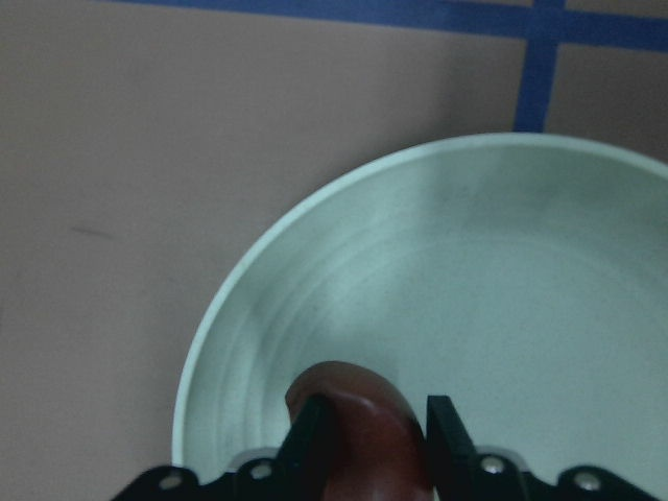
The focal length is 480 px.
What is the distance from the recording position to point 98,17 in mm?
167

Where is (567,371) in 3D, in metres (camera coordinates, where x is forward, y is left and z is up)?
(0.157, -0.075, -0.040)

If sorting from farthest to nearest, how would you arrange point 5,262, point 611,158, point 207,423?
point 5,262
point 207,423
point 611,158

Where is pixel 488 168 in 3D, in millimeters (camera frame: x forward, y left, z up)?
(140, -44, 23)

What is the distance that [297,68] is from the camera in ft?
0.527

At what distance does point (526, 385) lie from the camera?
159 millimetres

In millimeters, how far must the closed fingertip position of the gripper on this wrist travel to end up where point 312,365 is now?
28

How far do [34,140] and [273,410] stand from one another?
5.08 inches

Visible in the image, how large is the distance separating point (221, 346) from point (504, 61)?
127 millimetres

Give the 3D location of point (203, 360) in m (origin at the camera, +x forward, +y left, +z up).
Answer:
(0.148, 0.042, -0.034)

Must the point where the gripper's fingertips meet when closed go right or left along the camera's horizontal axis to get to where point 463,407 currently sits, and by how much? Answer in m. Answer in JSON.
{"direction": "right", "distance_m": 0.030}

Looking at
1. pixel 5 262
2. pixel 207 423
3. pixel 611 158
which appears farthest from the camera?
pixel 5 262

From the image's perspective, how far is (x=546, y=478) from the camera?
0.161 metres

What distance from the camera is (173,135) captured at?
167 millimetres

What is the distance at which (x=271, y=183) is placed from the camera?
0.165 m

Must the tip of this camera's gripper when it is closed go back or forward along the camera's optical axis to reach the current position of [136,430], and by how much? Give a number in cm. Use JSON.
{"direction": "forward", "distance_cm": 1.9}

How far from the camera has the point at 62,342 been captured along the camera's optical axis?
0.589 feet

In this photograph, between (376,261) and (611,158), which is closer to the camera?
(611,158)

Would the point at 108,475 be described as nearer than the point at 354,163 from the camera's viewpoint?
No

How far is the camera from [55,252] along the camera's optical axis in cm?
17.6

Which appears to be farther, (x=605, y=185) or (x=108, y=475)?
(x=108, y=475)

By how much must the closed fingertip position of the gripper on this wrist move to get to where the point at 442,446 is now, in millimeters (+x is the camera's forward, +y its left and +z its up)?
(-26, -17, 4)

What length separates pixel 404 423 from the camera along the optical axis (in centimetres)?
14.2

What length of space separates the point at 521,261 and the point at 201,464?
122mm

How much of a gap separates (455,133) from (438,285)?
0.050 m

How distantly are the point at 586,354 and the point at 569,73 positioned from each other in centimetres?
9.0

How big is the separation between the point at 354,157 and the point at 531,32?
2.67 inches
